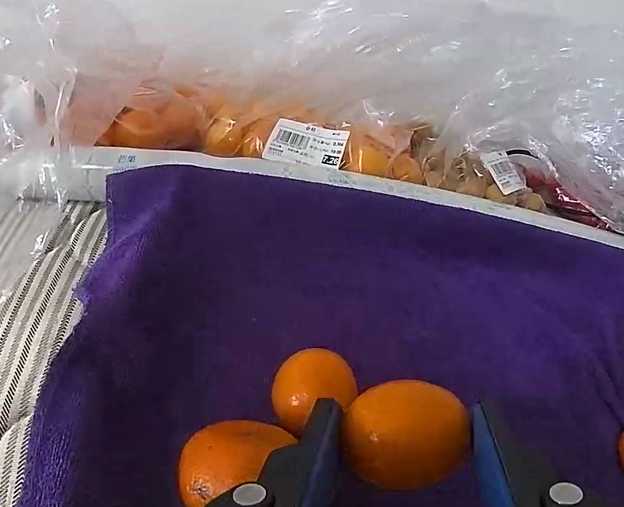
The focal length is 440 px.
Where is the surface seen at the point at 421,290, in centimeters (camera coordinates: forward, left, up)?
(22.8, -5.8, -2.0)

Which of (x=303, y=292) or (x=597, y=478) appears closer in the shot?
(x=597, y=478)

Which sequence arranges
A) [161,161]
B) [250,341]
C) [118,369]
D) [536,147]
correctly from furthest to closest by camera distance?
[536,147], [161,161], [250,341], [118,369]

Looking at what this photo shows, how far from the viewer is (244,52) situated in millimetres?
334

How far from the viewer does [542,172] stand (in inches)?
13.28

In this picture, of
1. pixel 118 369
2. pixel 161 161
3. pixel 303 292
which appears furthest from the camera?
pixel 161 161

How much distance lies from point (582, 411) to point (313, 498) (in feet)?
0.540

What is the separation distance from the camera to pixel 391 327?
0.671 ft

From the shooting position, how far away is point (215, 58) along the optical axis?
338 millimetres

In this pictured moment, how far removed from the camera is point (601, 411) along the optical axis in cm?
17.4

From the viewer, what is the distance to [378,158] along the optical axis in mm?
300

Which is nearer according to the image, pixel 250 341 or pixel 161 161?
pixel 250 341

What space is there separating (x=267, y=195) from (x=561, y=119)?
0.270 metres

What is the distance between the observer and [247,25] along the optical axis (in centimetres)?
33.0

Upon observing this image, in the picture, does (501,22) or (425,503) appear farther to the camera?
(501,22)

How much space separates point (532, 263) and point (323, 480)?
224mm

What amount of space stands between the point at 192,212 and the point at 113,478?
0.439 ft

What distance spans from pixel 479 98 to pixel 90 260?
313 millimetres

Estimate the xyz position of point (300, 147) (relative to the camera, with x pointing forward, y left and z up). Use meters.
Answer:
(0.307, 0.010, 0.075)

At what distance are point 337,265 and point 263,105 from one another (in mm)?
165

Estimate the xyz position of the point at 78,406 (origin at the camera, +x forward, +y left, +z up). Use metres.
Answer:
(0.112, 0.072, -0.042)

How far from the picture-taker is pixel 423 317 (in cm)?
21.2

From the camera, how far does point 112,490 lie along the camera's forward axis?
10.6 centimetres
